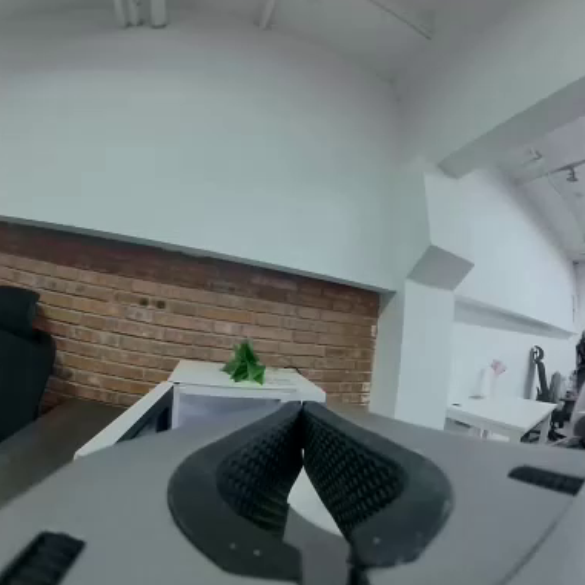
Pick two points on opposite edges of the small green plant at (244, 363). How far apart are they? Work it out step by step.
Real size ≈ 12.2 cm
Edge pixels: (234, 353), (263, 383)
Size in pixels = sqrt((263 - 234)^2 + (383 - 353)^2) = 42 px
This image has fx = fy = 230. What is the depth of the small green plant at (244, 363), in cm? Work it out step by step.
Distance = focal length * real size / size in pixels = 230 * 12.2 / 42 = 66.8 cm
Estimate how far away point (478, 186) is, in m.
1.686
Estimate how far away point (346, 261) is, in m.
1.028
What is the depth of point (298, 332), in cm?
104.2
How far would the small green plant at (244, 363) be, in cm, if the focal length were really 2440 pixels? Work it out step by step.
Distance = focal length * real size / size in pixels = 2440 * 12.2 / 42 = 708.8 cm
